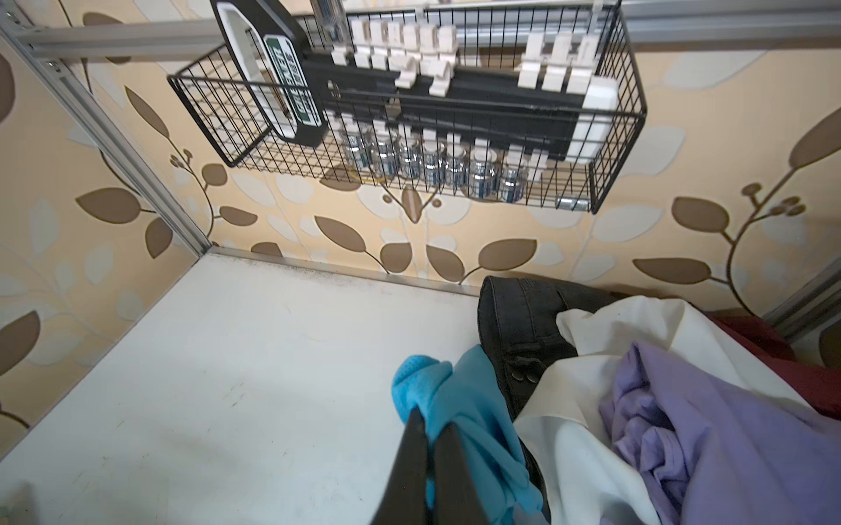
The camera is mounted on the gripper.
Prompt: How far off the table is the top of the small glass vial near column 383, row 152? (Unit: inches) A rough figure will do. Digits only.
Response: 14

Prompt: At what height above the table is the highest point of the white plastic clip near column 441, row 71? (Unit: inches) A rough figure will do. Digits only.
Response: 16

